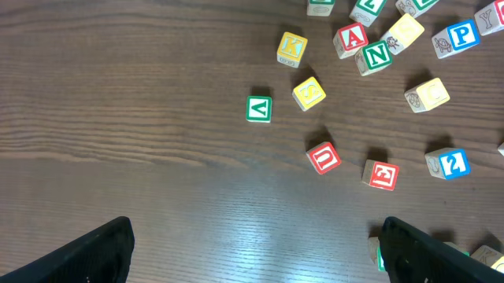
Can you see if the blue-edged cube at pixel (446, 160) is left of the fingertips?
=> no
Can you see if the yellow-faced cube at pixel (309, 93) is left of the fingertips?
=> no
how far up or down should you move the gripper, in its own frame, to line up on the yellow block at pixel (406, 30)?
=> up 5.9 cm
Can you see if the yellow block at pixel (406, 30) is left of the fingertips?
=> no
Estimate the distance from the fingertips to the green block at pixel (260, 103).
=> 23.7 cm
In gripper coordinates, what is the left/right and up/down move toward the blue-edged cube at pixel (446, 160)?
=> right 22.7 cm, then down 7.9 cm
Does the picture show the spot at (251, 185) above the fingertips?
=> yes
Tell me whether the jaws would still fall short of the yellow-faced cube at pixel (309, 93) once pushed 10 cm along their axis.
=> yes
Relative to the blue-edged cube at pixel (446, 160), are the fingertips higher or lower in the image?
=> lower
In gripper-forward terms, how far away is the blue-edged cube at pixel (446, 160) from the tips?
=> 18.8 cm
